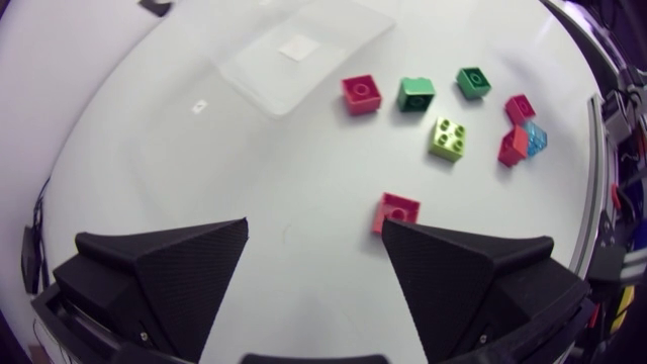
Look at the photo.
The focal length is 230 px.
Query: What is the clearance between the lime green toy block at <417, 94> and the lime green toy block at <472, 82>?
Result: 53mm
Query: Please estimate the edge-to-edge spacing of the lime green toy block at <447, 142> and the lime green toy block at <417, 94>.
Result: 21mm
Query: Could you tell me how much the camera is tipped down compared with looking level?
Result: 74 degrees
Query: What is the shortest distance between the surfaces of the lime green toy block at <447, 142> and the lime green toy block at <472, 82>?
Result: 53mm
